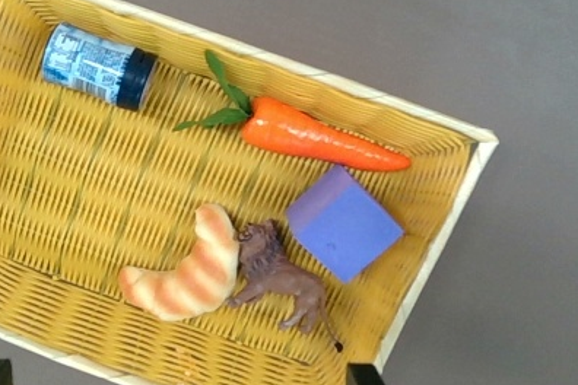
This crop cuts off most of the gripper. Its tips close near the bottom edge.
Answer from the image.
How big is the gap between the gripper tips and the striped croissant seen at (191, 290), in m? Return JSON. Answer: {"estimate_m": 0.314}
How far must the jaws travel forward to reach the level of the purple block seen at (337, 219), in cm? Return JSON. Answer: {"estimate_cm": 26.2}
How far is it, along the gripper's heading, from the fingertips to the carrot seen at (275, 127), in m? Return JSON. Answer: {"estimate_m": 0.284}
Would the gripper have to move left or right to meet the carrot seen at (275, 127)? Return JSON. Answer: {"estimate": "right"}
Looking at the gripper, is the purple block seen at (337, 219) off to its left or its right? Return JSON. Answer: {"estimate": "right"}
